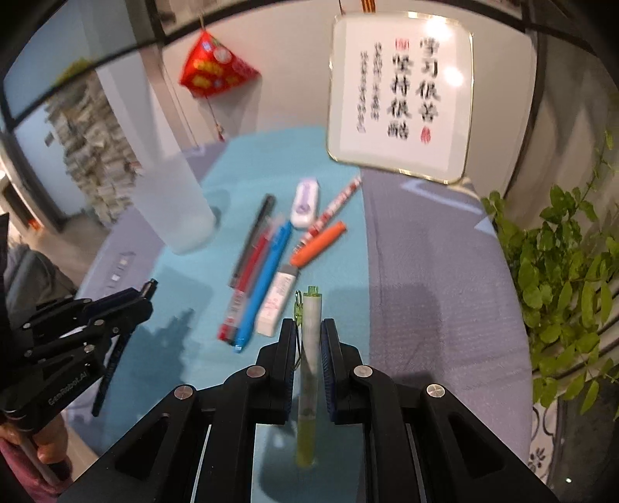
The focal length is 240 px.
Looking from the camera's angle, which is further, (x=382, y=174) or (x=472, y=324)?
(x=382, y=174)

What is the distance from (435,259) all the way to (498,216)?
1.379ft

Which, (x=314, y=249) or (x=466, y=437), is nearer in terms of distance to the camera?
(x=466, y=437)

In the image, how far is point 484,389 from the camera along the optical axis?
12.6cm

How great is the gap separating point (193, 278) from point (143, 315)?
0.303 feet

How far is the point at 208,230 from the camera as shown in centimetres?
26.0

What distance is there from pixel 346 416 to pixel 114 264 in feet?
1.24

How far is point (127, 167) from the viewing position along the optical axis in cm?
81.7

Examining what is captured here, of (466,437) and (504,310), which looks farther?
(504,310)

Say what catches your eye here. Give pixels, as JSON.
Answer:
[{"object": "potted plant", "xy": [561, 279]}]

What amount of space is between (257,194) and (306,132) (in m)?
0.19

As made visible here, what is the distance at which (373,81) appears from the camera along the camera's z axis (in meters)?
0.23

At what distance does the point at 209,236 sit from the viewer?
263 mm

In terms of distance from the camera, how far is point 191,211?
0.23 metres

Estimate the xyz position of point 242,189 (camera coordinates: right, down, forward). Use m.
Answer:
(-0.092, -0.106, 0.316)

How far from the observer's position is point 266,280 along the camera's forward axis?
212 mm

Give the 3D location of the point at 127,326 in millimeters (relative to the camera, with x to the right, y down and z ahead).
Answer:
(-127, 44, 129)

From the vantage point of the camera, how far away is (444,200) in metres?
0.24
